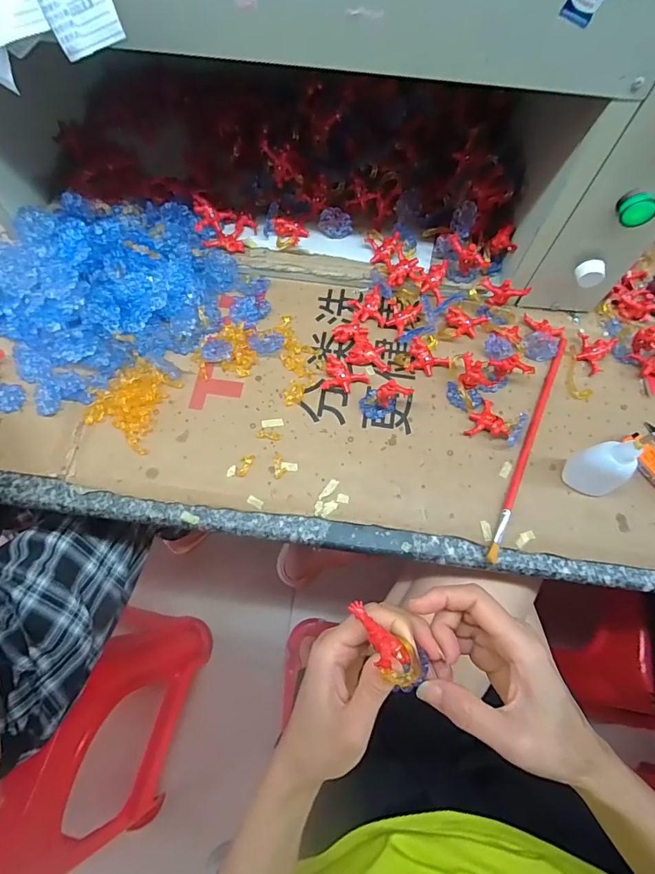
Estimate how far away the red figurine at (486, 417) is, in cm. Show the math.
Opposite edges: (463, 431), (509, 431)
Actual size across the line of sight ≈ 4.6 cm
Size in pixels = 509 - 463 = 46 px
Focal length ≈ 430 px
Distance = focal length · actual size / size in pixels = 430 · 4.6 / 46 = 43.0 cm
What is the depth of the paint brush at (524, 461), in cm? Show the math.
Opposite edges: (563, 335), (489, 562)
Actual size across the line of sight ≈ 23.3 cm
Size in pixels = √((563 - 489)² + (562 - 335)²) = 239 px
Distance = focal length · actual size / size in pixels = 430 · 23.3 / 239 = 41.9 cm
